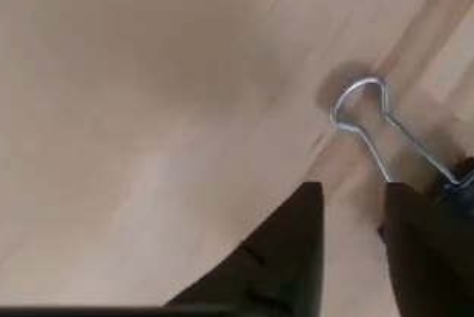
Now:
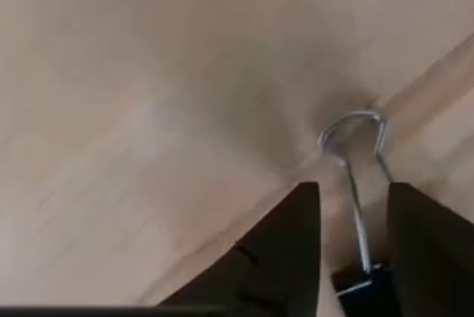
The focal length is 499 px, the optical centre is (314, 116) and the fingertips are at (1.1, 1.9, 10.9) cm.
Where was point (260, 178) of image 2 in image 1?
[289, 164]
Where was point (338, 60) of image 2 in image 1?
[326, 42]
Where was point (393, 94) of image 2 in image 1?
[385, 55]
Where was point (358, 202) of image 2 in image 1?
[382, 158]
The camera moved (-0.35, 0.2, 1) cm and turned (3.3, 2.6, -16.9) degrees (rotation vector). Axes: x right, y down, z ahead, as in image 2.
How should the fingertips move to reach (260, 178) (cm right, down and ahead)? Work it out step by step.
Same point in image 1: (289, 164)
Lens distortion: small
With the camera's turn undone = (289, 164) rotated by (-3.3, -2.6, 16.9) degrees = (249, 180)
Parallax in x = 249 - 260 = -11 px
Pixels from centre = 249 - 314 = -65 px
Depth = (focal length * move right - pixels from centre * move ahead) / parallax = (499 * (-0.35) - (-65) * 1) / (-11) = (-174.65 - (-65)) / (-11) = -109.65 / (-11) = 10.0 cm
Right of the camera = (x - centre x) * depth / focal length = (260 - 314) * 10.0 / 499 = -1.1 cm
Down from the camera = (y - centre y) * depth / focal length = (178 - 116) * 10.0 / 499 = 1.2 cm
Offset = (right, down, depth) - fingertips = (-1.1, 1.2, 10.0) - (1.1, 1.9, 10.9) = (-2.2, -0.7, -0.9) cm
If I closed now, would that point be between the fingertips? maybe
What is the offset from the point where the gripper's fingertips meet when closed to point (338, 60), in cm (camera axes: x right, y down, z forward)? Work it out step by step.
Same point in image 1: (326, 42)
Lens distortion: small
With the camera's turn undone = (326, 42) rotated by (-3.3, -2.6, 16.9) degrees = (320, 74)
Parallax in x = 320 - 338 = -18 px
Pixels from centre = 320 - 314 = 6 px
Depth = (focal length * move right - pixels from centre * move ahead) / parallax = (499 * (-0.35) - 6 * 1) / (-18) = (-174.65 - 6) / (-18) = -180.65 / (-18) = 10.0 cm
Right of the camera = (x - centre x) * depth / focal length = (338 - 314) * 10.0 / 499 = 0.5 cm
Down from the camera = (y - centre y) * depth / focal length = (60 - 116) * 10.0 / 499 = -1.1 cm
Offset = (right, down, depth) - fingertips = (0.5, -1.1, 10.0) - (1.1, 1.9, 10.9) = (-0.6, -3.0, -0.9) cm
If I closed now, would that point be between the fingertips? no
